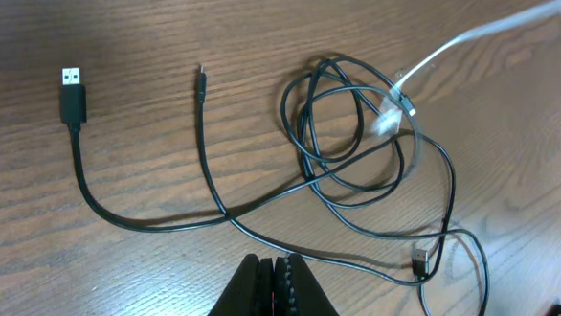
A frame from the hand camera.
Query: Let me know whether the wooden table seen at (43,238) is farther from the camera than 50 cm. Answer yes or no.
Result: no
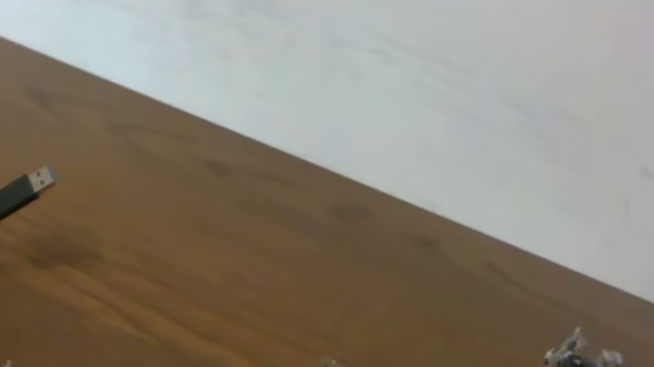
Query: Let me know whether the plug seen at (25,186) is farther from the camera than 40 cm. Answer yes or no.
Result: no
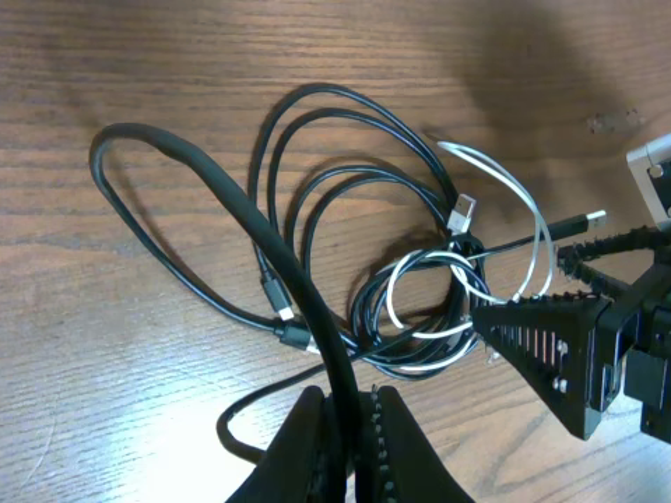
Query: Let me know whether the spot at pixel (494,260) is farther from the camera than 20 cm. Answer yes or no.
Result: yes
